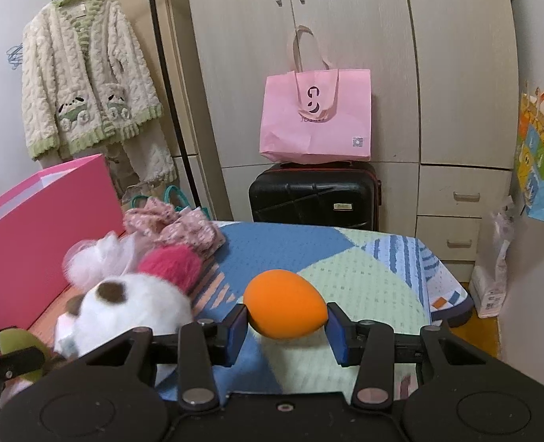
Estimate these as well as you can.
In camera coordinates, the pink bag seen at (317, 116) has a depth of 773 mm.
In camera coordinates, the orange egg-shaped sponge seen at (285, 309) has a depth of 134 mm.
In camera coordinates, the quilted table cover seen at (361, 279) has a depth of 225 mm.
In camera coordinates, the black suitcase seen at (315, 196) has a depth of 775 mm.
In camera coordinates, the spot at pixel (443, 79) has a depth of 701 mm.
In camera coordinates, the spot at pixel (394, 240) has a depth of 271 mm.
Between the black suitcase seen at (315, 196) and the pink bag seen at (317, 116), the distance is 221 mm.
